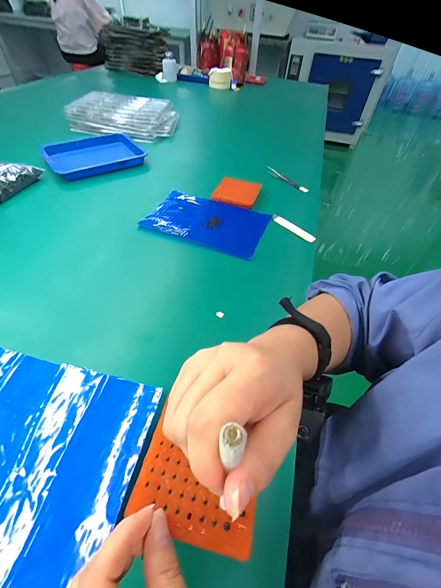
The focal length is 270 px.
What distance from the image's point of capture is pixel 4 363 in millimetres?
307

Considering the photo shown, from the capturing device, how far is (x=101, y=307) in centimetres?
37.0

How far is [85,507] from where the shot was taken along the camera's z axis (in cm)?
23.0

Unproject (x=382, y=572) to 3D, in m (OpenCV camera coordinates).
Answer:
(0.104, 0.179, 0.171)

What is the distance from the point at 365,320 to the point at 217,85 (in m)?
1.30

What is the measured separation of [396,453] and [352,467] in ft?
0.14

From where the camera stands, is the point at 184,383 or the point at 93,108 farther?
the point at 93,108

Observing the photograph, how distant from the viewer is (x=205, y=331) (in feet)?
1.21

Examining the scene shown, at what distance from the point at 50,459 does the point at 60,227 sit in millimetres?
375

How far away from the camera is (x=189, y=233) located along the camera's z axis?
48.9cm

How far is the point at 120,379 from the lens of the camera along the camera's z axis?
304 millimetres

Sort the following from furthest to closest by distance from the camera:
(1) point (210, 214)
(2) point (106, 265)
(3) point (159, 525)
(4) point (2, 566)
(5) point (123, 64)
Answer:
(5) point (123, 64) → (1) point (210, 214) → (2) point (106, 265) → (4) point (2, 566) → (3) point (159, 525)

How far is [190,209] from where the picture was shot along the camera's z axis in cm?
54.0

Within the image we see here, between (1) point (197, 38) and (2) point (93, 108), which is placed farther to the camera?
(1) point (197, 38)

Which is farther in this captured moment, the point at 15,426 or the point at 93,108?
the point at 93,108

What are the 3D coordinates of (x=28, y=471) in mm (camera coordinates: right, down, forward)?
(-176, 163, 245)

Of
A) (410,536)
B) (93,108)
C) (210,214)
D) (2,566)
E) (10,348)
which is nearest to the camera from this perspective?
(410,536)

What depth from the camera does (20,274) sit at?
0.41 metres

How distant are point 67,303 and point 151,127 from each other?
24.11 inches

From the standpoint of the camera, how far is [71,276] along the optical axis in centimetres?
39.9

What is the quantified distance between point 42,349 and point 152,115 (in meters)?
0.72

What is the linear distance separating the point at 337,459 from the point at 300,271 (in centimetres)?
29.1

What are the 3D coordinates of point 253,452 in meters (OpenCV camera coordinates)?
(0.015, 0.072, 0.121)
